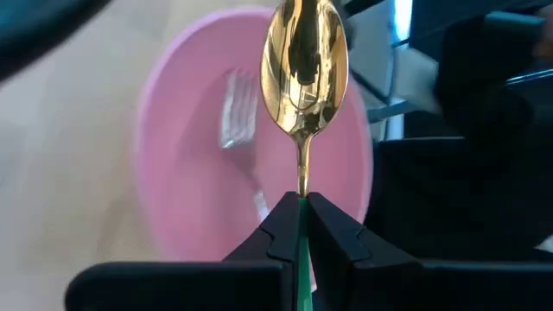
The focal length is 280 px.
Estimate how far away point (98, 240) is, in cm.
15.2
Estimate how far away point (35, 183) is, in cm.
13.6
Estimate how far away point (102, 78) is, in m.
0.156
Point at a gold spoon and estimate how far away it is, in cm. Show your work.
Location: (304, 61)
Endpoints: (263, 98), (342, 98)
Span in pixels = 342 - 263 = 79 px
Real span ≈ 3.1 cm
Depth = focal length × real span / span in pixels = 280 × 3.1 / 79 = 11.0 cm
